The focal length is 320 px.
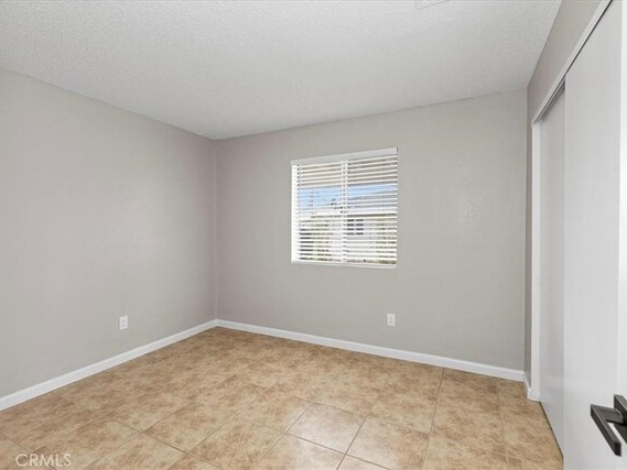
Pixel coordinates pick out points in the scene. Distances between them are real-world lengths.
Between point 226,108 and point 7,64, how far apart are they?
5.47 feet

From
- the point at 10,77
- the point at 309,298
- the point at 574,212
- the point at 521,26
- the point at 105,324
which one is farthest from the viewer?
the point at 309,298

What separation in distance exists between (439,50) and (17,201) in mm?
3338

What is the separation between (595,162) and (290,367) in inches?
109

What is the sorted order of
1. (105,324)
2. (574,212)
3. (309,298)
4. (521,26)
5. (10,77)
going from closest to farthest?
(574,212)
(521,26)
(10,77)
(105,324)
(309,298)

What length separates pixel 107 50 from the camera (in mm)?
2146

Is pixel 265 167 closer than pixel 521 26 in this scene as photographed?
No

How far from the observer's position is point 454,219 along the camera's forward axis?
3.06 meters

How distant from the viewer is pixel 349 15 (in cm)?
184

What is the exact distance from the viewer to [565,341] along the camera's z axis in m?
1.61

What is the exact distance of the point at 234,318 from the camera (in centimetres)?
427

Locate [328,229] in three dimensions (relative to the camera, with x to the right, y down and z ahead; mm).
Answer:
(177, -64, 3741)

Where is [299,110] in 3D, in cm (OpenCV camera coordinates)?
(-15, -130, 329)

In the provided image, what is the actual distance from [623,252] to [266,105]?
295 centimetres

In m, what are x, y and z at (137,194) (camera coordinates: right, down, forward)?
(-1.89, -0.43, 3.33)

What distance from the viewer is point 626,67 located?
2.97ft

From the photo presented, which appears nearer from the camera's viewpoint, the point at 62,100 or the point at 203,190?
the point at 62,100

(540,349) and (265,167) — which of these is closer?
(540,349)

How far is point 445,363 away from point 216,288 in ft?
9.75

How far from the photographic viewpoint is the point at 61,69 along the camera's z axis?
2393 mm

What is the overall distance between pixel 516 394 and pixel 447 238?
139cm

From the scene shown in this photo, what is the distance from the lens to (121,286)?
125 inches

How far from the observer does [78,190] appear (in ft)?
9.21
